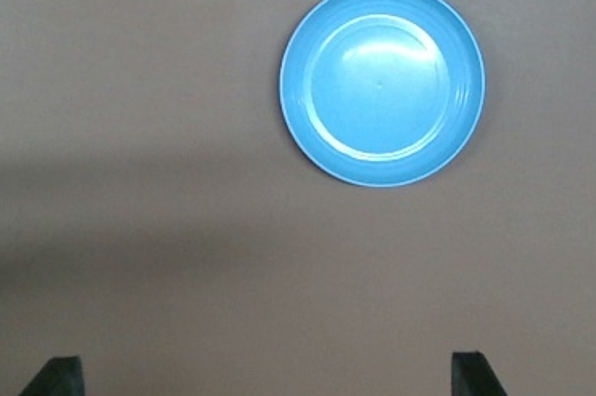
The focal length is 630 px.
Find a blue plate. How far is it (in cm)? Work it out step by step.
Pixel: (380, 76)
Opposite edges: (281, 84), (484, 84)
Apparent size = 484 - 281 = 203 px
True size ~ 19.6 cm
Distance = focal length * true size / apparent size = 630 * 19.6 / 203 = 60.8 cm
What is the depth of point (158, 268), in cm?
64.3
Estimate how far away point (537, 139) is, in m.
0.629
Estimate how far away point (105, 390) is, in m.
0.656
